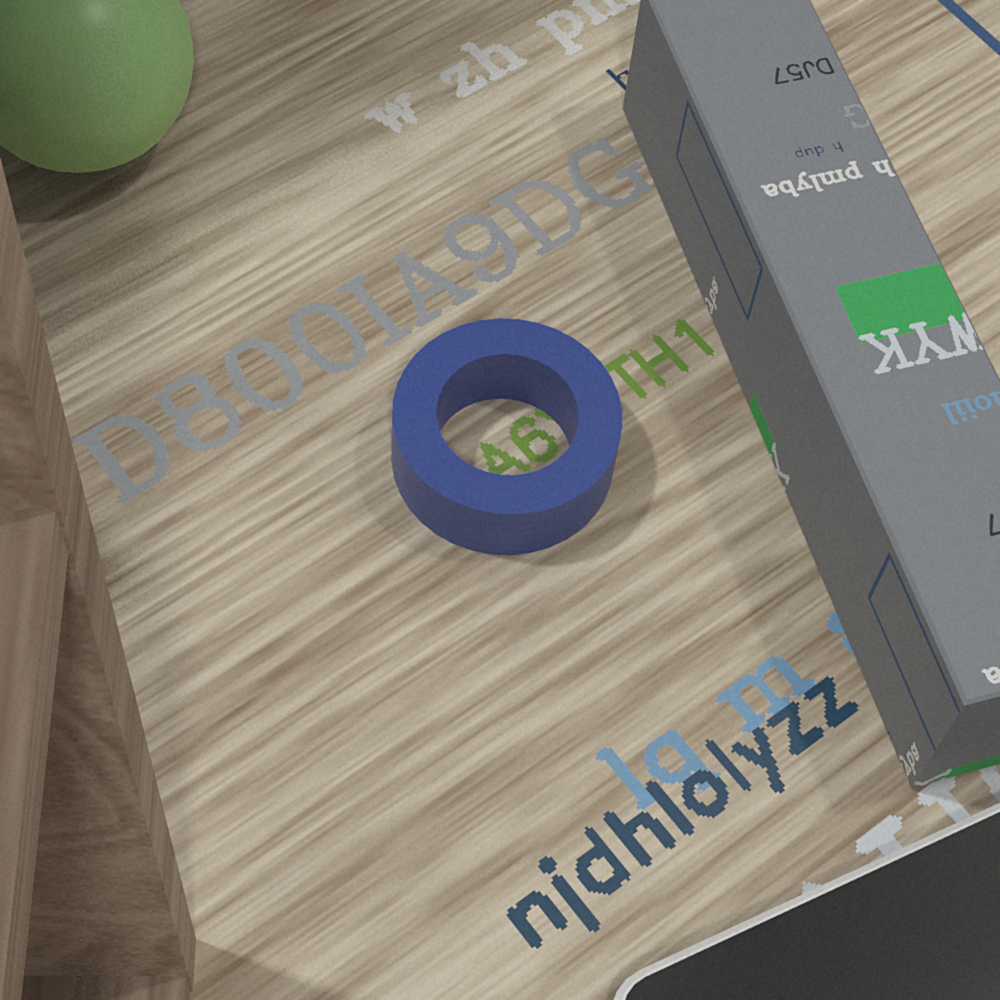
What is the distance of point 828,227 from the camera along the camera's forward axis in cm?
44.2

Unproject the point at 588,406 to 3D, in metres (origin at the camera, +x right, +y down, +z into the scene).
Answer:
(0.020, -0.021, 0.446)

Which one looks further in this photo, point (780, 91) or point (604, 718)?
point (780, 91)

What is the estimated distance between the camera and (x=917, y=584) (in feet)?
1.307

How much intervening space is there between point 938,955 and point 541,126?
0.232 meters

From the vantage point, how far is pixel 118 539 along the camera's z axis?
0.444 metres

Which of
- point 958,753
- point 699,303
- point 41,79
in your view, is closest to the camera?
point 958,753

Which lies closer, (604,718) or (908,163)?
(604,718)

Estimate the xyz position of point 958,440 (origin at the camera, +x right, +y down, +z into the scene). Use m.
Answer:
(0.096, -0.012, 0.416)

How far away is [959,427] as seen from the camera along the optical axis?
0.418 metres

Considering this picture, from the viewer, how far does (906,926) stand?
0.401 meters

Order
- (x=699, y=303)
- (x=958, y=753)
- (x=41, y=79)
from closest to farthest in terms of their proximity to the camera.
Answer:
(x=958, y=753)
(x=41, y=79)
(x=699, y=303)

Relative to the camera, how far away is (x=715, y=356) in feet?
1.568

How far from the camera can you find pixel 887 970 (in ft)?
1.301

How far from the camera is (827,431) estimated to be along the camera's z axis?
0.424 metres

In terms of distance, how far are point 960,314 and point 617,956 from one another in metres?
0.156

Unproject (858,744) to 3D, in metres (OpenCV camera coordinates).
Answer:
(0.078, 0.053, 0.430)

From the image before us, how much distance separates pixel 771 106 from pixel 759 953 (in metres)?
0.192

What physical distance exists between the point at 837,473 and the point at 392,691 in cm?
10.7

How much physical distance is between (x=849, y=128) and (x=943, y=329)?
5.8cm

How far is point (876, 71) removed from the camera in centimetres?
52.6

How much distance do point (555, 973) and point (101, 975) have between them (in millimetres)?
90
